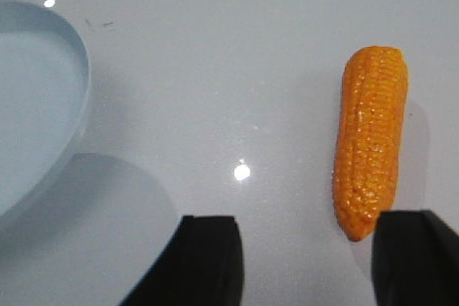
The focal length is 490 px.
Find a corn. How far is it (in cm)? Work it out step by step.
Location: (375, 74)
Edges: (337, 140), (398, 146)
Span in the image = √((398 - 337)² + (146 - 140)²) = 61 px
Real span ≈ 3.7 cm
Distance = focal length · real span / span in the image = 490 · 3.7 / 61 = 29.7 cm
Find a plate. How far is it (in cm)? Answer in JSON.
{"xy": [35, 59], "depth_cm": 36.0}
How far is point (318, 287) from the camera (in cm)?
28.6
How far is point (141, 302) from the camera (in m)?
0.082
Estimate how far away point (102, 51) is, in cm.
43.4
